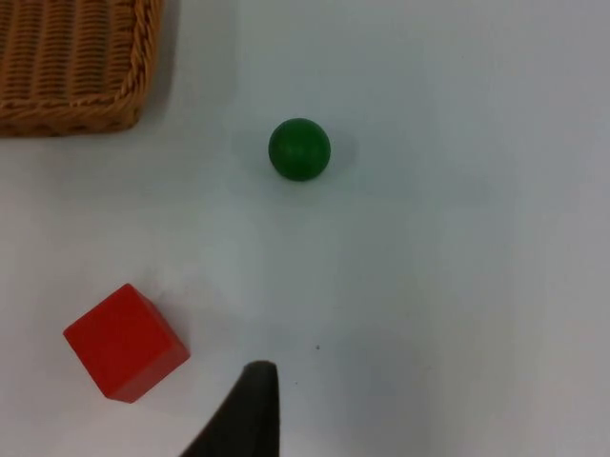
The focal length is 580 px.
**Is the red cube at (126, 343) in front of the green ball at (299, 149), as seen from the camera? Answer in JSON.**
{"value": true}

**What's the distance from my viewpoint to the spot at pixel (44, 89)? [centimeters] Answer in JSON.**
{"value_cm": 43.4}

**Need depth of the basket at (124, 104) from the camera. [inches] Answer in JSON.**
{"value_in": 14.7}

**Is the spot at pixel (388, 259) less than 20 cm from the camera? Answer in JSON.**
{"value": false}

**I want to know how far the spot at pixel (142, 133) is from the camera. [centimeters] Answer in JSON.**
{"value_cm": 44.4}

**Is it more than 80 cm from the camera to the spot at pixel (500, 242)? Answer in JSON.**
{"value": false}

